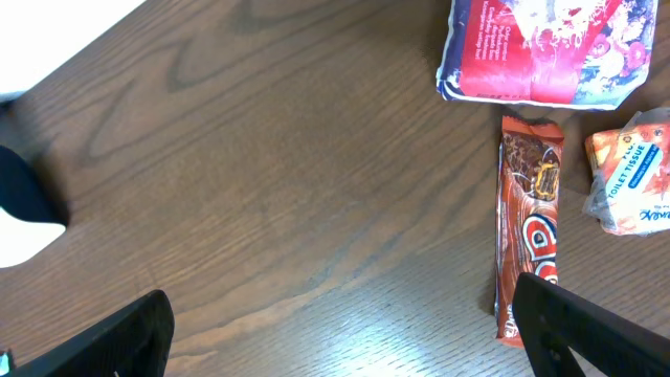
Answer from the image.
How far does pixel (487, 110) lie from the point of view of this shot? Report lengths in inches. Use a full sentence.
The camera sees pixel (487, 110) at a depth of 11.1 inches.
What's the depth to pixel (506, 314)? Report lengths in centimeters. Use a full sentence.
The distance from the camera to pixel (506, 314) is 26.2 centimeters.
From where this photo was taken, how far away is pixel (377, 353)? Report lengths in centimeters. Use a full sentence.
Seen from the camera, pixel (377, 353) lies at a depth of 30.1 centimeters.
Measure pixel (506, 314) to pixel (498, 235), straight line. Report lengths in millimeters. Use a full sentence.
From pixel (506, 314) to pixel (498, 235) it is 62 millimeters.
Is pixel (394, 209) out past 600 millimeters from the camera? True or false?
false
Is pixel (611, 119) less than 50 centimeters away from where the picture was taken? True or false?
true
